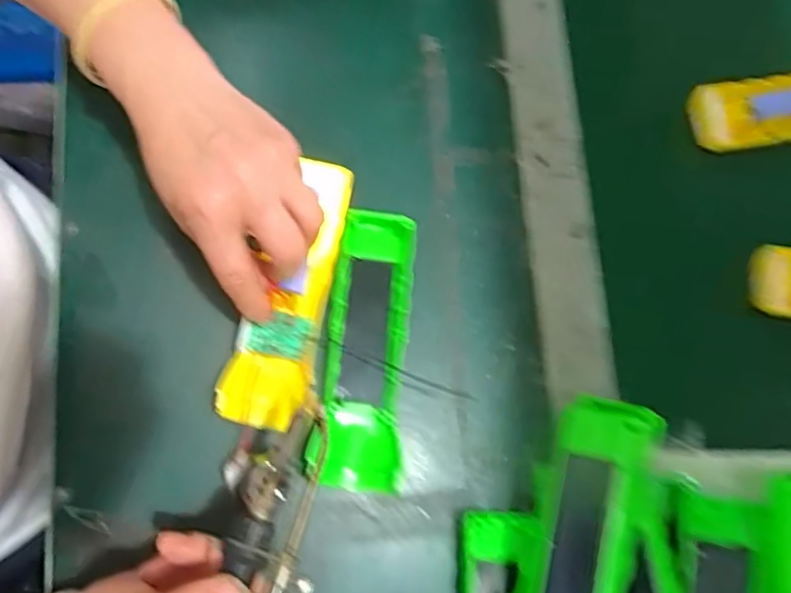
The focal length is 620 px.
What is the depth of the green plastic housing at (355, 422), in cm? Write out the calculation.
Opposite edges: (377, 212), (357, 493)
Real size ≈ 16.7 cm
Size in the image = sqrt((377 - 357)^2 + (493 - 212)^2) = 282 px
Depth = focal length * real size / size in the image = 620 * 16.7 / 282 = 36.7 cm
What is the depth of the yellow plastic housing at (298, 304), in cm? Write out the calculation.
Opposite edges: (346, 167), (248, 428)
Real size ≈ 16.3 cm
Size in the image = sqrt((346 - 248)^2 + (428 - 167)^2) = 279 px
Depth = focal length * real size / size in the image = 620 * 16.3 / 279 = 36.2 cm
